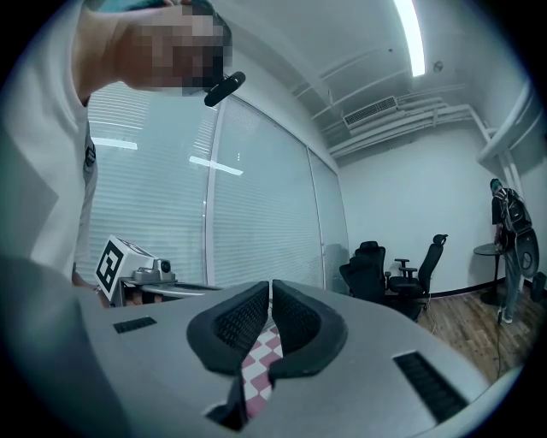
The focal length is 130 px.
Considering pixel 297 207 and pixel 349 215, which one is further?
pixel 349 215

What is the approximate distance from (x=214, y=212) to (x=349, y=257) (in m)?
2.449

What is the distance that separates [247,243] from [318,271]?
0.878 metres

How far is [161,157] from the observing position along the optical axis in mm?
460

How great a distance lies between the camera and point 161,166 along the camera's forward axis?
46.3 centimetres

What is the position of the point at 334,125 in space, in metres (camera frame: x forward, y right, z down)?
(2.084, 1.182, -1.742)

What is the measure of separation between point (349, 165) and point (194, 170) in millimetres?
2861

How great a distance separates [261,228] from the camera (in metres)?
0.808

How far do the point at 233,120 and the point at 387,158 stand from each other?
2717mm

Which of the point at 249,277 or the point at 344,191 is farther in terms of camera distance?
the point at 344,191

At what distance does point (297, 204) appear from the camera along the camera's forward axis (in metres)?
1.139

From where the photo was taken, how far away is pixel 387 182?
1.895m

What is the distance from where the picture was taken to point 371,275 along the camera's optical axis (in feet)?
4.219

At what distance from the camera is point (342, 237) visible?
75.74 inches

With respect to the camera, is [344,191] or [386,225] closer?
[386,225]

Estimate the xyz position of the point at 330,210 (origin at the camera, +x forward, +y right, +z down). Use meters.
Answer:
(1.706, 0.783, -0.060)

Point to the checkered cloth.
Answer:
[258,370]

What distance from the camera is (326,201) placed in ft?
5.446
